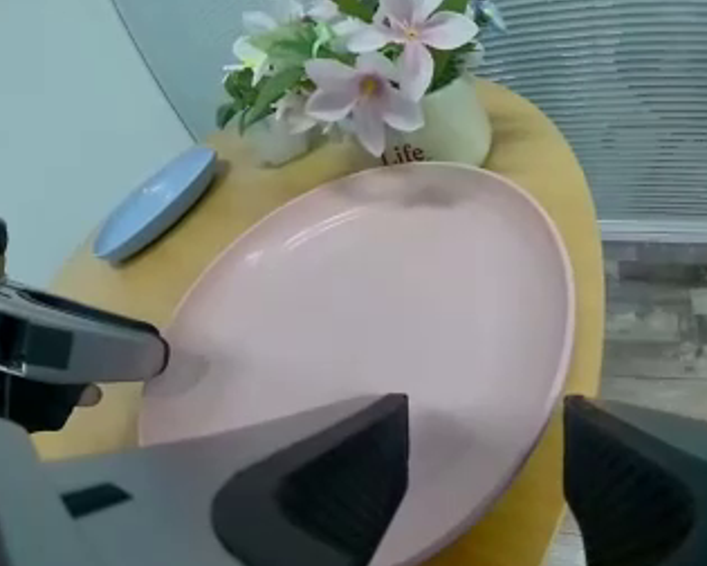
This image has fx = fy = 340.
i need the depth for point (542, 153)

234 millimeters

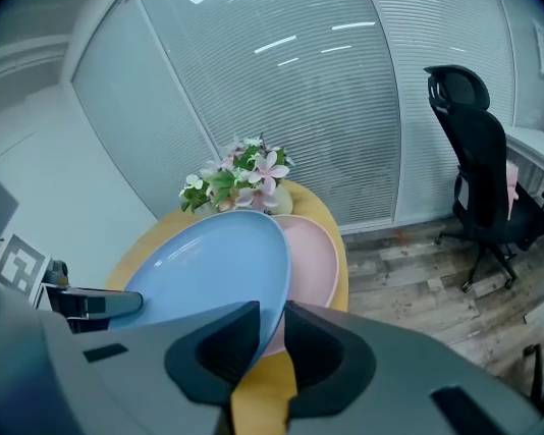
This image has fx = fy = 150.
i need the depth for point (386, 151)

735 millimeters

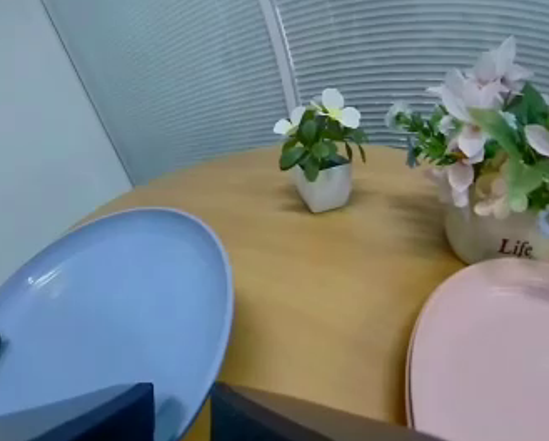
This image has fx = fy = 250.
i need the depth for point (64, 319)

144 millimeters

